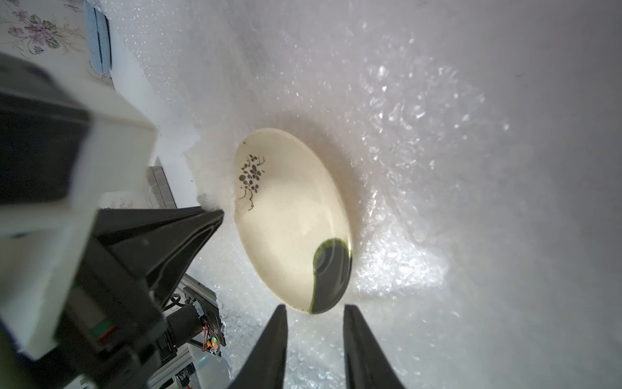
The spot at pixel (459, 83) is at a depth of 100 millimetres.
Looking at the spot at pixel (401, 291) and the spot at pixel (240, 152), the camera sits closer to the spot at pixel (401, 291).
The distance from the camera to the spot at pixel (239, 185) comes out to 222 millimetres.
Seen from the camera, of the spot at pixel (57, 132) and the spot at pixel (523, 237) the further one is the spot at pixel (523, 237).
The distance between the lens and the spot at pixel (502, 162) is 97 millimetres.
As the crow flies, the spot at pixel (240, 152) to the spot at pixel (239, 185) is 35 millimetres.
